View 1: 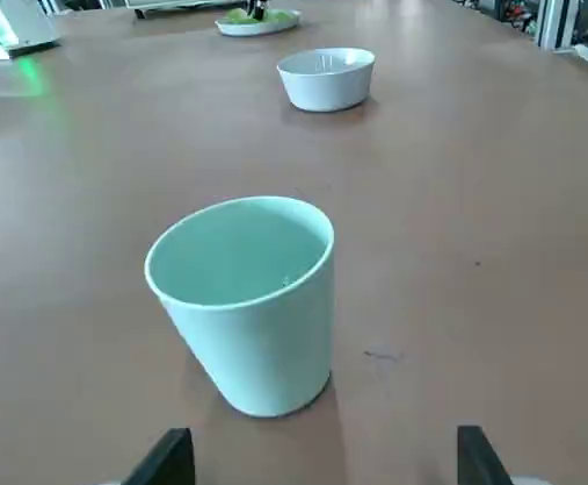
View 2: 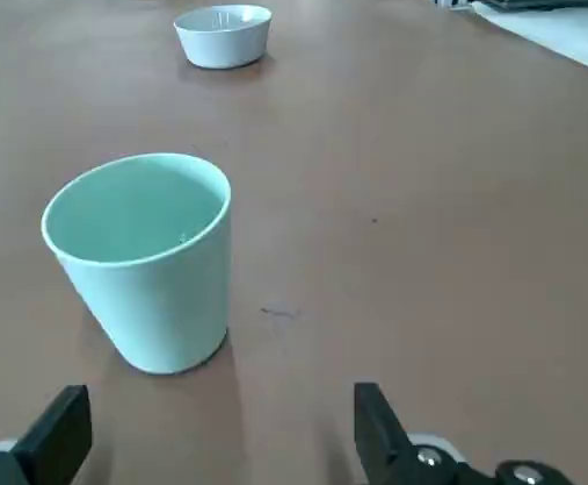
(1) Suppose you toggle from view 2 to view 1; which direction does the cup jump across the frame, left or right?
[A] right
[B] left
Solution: [A]
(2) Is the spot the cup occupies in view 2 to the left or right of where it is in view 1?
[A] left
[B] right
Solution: [A]
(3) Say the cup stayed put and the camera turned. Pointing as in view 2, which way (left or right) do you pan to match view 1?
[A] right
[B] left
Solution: [B]
